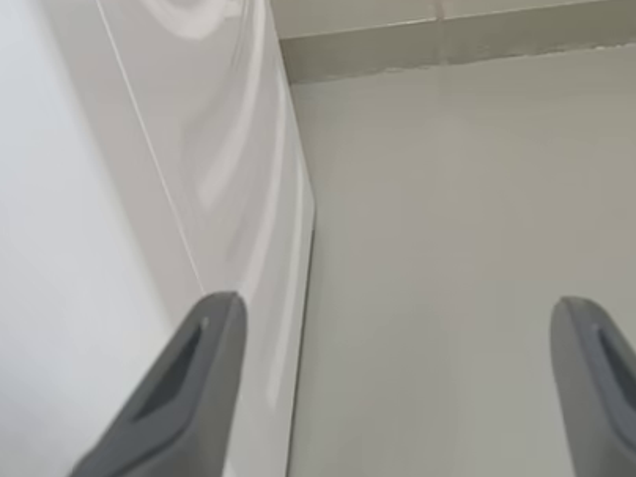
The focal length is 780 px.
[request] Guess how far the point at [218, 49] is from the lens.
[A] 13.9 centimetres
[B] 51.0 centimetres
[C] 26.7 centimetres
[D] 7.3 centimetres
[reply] B
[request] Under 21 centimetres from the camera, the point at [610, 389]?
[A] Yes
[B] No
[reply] A
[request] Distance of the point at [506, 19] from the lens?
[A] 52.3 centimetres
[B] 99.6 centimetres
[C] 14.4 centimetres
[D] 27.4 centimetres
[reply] B
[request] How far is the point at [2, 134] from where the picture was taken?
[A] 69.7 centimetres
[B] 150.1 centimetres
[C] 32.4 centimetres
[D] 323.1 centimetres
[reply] C
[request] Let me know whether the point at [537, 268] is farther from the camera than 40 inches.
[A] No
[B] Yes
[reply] A
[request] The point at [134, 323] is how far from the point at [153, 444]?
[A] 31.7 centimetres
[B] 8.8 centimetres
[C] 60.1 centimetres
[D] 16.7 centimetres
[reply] A
